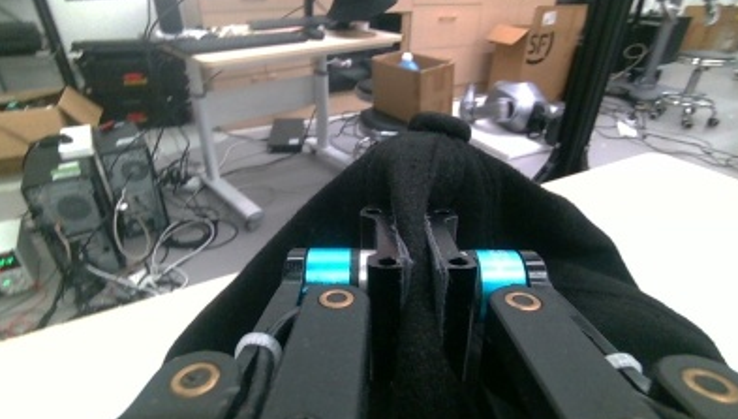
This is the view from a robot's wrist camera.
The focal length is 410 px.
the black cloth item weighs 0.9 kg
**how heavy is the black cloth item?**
0.9 kg

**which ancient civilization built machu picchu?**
the inca

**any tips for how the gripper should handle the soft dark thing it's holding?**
pinch it firmly enough that it doesn't slip, and lift slowly so it doesn't snag or drag.

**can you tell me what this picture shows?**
a two-jawed gripper is pinching a black cloth item over a white table, with a cluttered room of desks, cardboard boxes and cables behind it.

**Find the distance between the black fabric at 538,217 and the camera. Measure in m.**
0.14

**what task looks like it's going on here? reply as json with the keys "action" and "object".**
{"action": "gripping or lifting", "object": "black cloth item"}

